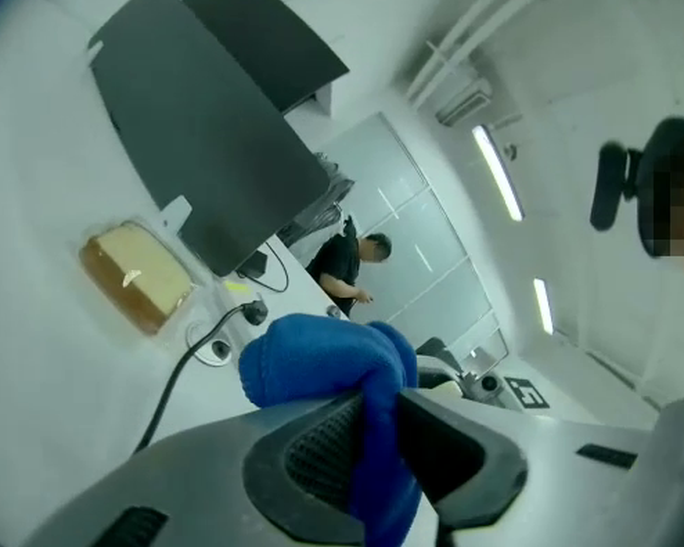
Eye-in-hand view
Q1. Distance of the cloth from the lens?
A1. 0.09 m

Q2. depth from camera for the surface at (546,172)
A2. 1.79 m

